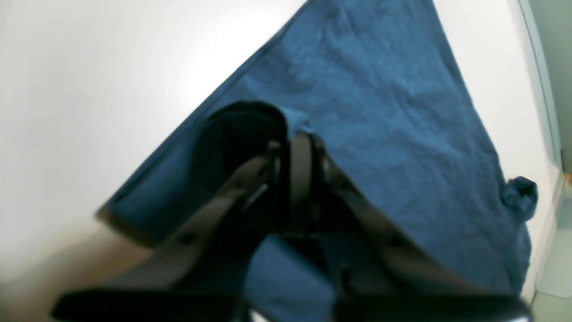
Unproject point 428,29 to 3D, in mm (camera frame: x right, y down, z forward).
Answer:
(154, -150, 270)

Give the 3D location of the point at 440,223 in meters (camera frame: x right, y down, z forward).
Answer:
(0.173, 0.069, 0.280)

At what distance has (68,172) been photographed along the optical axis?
12.0 centimetres

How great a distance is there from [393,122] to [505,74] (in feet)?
0.99

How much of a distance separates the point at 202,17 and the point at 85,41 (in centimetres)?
6.5

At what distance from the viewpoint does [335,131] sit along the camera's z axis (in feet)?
0.66

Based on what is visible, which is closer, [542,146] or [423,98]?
[423,98]

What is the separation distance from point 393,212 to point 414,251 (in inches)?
7.59

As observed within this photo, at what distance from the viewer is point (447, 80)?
0.940 ft

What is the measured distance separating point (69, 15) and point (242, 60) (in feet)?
0.30

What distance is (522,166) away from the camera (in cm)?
41.5

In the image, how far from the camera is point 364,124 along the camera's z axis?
0.21 meters

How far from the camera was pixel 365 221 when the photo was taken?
7.0 centimetres

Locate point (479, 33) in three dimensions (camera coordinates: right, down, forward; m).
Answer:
(0.264, -0.183, 0.336)

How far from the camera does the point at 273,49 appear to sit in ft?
0.57

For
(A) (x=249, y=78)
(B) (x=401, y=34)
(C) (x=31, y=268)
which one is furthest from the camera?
(B) (x=401, y=34)

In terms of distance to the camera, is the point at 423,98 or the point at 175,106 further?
the point at 423,98

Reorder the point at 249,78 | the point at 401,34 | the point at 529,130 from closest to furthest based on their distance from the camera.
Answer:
the point at 249,78
the point at 401,34
the point at 529,130

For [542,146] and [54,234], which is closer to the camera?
[54,234]

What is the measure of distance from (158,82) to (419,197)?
259 millimetres

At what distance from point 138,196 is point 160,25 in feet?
0.32

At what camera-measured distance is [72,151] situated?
0.12 meters

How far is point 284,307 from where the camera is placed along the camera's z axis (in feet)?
0.58
